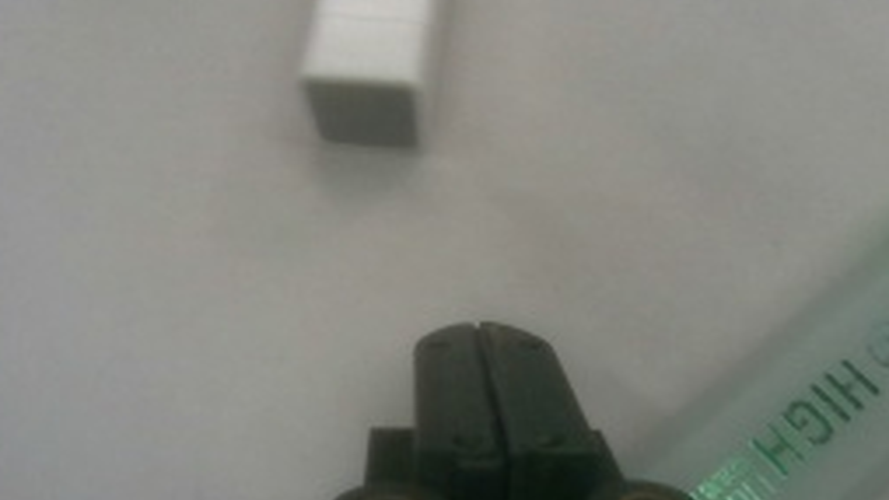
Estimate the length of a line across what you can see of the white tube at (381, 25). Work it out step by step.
Real size ≈ 2.0 cm
Endpoints: (314, 13), (434, 35)
Size in pixels = √((434 − 314)² + (35 − 13)²) = 122 px
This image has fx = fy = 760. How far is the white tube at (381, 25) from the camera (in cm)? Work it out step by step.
Distance = focal length × real size ÷ size in pixels = 760 × 2.0 ÷ 122 = 12.5 cm
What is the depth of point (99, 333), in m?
0.126
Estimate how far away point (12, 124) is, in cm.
14.2
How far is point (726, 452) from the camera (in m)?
0.107
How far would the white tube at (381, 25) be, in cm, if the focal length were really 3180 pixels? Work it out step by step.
Distance = focal length × real size ÷ size in pixels = 3180 × 2.0 ÷ 122 = 52.1 cm
